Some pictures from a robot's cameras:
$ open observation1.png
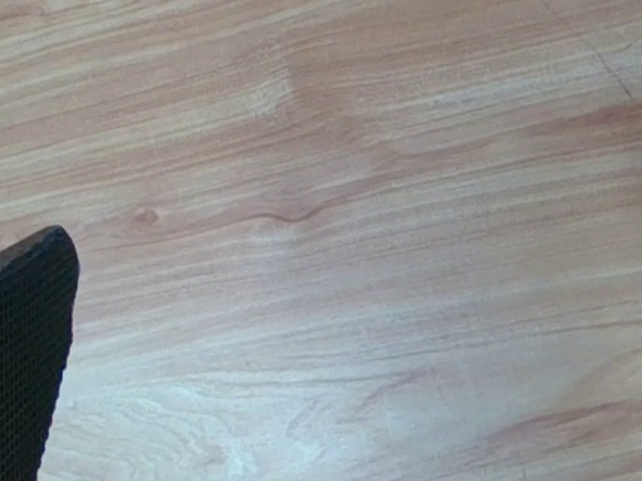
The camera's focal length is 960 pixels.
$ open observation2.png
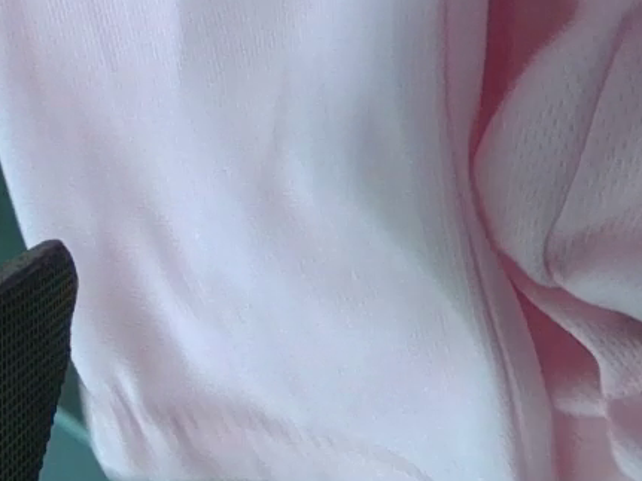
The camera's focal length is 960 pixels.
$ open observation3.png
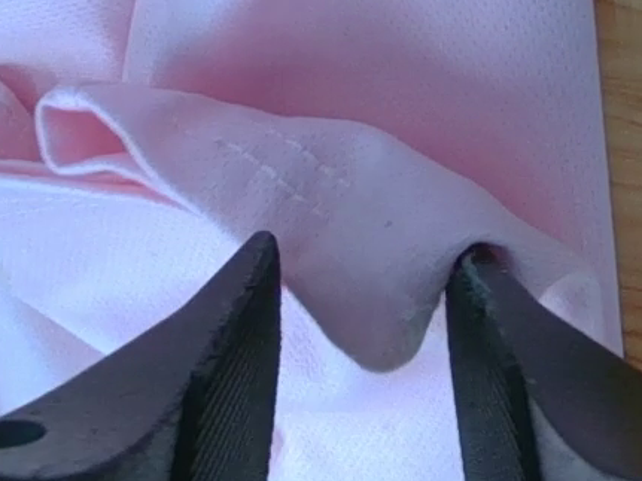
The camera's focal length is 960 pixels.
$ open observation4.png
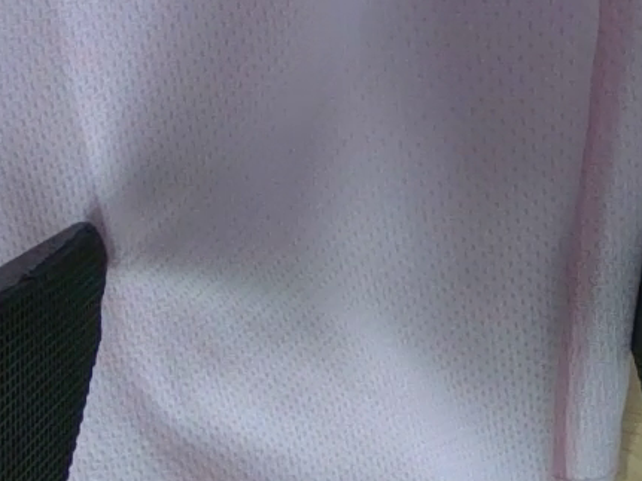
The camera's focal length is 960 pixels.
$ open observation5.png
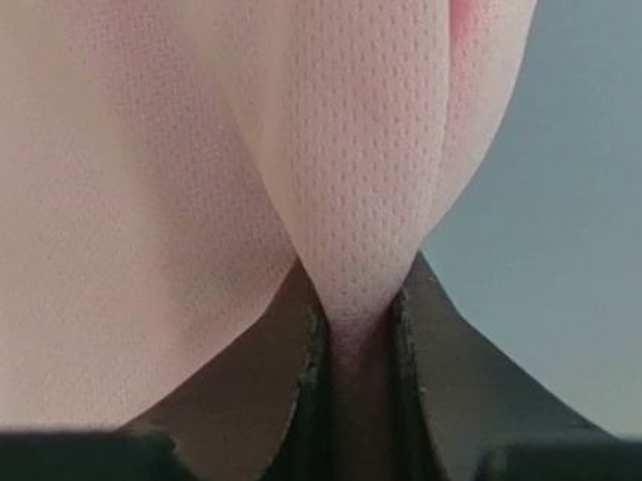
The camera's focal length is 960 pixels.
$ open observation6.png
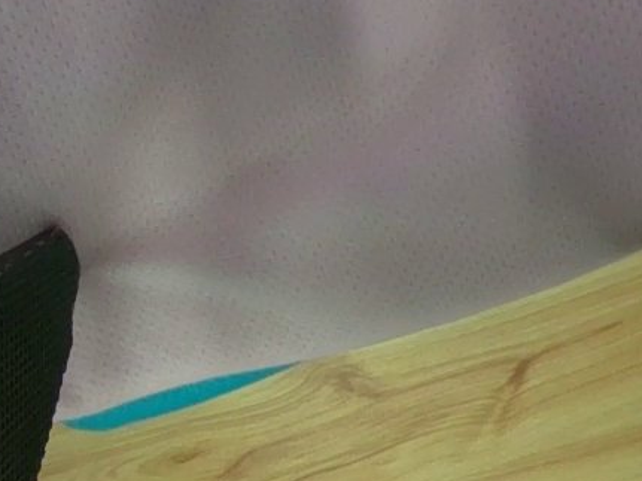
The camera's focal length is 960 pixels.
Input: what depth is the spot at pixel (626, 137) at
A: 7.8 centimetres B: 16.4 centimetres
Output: B
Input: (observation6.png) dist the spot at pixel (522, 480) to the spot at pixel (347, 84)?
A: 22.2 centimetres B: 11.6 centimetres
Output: B
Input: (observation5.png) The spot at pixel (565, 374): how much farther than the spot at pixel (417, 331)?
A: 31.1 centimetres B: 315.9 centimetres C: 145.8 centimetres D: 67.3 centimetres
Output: A
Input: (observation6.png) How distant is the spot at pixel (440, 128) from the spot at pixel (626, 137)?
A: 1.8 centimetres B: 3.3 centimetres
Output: B
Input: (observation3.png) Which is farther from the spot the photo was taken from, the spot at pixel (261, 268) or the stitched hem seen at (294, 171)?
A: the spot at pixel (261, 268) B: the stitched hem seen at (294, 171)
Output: B
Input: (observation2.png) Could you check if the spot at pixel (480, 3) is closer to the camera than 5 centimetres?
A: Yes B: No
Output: B
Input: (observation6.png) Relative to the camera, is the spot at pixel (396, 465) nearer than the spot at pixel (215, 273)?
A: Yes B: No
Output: B
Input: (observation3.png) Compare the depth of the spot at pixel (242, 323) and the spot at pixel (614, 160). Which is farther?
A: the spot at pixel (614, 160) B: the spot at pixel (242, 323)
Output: A
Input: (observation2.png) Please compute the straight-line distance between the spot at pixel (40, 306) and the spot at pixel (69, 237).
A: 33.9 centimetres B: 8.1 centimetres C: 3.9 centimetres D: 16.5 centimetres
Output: B
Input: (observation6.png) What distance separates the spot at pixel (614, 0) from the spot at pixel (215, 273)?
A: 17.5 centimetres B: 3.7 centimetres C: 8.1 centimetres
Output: C
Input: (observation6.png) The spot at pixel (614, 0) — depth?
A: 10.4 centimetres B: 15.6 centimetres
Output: B
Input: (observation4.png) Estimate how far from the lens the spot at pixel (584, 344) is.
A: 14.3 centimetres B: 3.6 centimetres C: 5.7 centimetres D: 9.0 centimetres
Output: A
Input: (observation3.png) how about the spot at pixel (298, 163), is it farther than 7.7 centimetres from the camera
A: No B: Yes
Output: B
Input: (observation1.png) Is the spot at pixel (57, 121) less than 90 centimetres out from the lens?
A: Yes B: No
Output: A
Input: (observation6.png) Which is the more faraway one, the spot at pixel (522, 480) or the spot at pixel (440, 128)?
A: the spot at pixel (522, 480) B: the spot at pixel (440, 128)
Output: A
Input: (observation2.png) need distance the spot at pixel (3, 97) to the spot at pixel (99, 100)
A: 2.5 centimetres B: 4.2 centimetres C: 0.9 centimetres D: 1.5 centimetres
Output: A
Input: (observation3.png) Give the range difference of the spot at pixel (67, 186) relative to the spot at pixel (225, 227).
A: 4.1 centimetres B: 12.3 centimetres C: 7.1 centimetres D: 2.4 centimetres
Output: A
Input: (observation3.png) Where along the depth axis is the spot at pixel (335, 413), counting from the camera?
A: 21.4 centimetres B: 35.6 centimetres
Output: A
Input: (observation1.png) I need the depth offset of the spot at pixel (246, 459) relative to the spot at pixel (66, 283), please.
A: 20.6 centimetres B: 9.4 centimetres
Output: A
